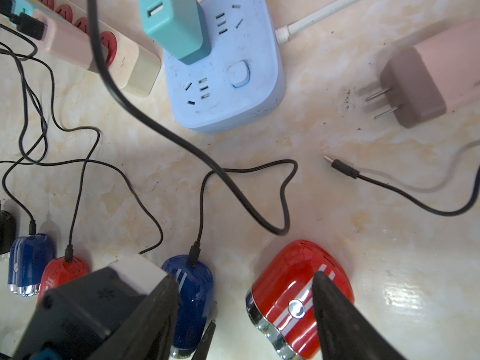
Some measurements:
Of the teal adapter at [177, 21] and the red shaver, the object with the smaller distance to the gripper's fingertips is the red shaver.
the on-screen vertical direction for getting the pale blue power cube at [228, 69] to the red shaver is down
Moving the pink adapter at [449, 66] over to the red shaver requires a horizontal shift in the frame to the left.
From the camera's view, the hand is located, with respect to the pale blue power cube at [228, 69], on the right.
